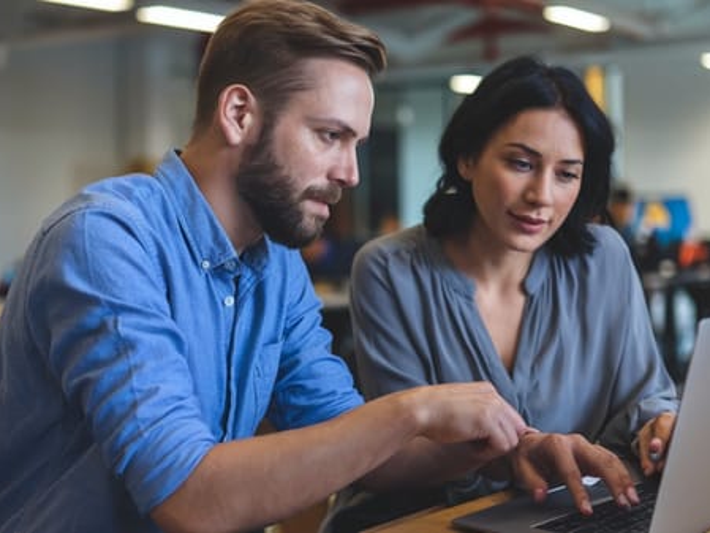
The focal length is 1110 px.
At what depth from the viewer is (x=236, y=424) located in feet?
4.65

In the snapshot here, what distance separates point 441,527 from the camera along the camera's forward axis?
4.17 ft

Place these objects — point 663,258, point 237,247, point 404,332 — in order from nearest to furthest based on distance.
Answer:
point 237,247
point 404,332
point 663,258

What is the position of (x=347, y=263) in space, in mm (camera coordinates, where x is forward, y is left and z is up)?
(7903, 56, 23)

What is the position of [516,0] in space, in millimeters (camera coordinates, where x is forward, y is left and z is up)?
(8245, -1201, 1979)

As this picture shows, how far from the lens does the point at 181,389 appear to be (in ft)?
3.75

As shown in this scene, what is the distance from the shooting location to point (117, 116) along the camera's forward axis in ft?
44.4

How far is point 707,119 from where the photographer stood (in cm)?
1302

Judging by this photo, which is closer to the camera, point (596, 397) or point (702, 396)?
point (702, 396)

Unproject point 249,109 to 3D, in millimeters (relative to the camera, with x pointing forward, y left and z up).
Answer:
(1332, 127, 187)

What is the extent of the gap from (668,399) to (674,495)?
0.79 m

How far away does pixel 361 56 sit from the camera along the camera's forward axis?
53.1 inches

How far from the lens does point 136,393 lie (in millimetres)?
1106

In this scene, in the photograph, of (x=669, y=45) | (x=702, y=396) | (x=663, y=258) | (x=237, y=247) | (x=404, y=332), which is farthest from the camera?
(x=669, y=45)

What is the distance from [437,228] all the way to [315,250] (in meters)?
5.86

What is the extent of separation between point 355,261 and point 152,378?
86cm

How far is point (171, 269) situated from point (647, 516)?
2.03 ft

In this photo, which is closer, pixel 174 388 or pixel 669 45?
pixel 174 388

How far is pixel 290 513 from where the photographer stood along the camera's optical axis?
1.13 meters

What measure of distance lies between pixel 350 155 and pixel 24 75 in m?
11.8

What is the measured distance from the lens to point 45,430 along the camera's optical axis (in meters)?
1.23

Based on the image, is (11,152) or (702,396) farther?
(11,152)

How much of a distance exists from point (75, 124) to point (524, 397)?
11.8 meters
